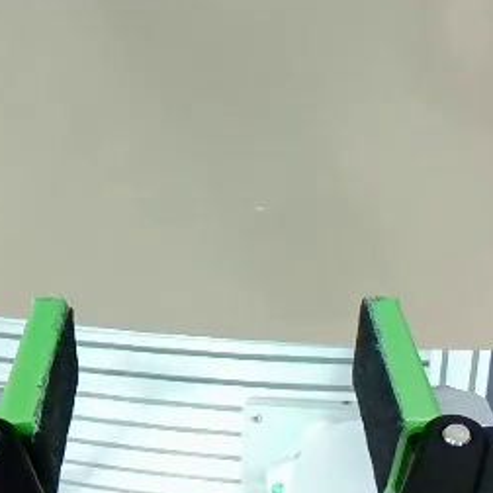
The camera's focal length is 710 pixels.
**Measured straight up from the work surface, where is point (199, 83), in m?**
0.000 meters

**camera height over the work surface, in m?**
0.502 meters

